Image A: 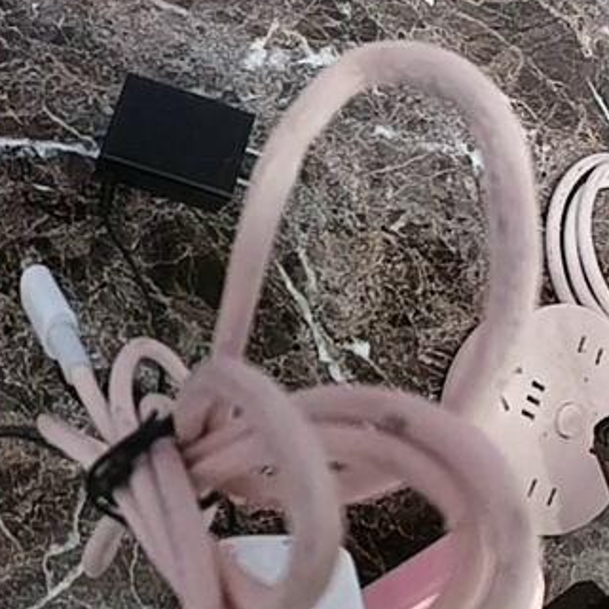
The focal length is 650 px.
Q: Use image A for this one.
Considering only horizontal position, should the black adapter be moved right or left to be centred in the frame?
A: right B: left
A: A: right
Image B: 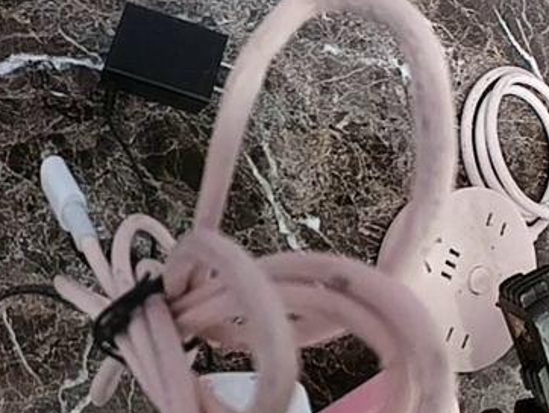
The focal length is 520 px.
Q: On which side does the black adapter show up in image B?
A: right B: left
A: B: left
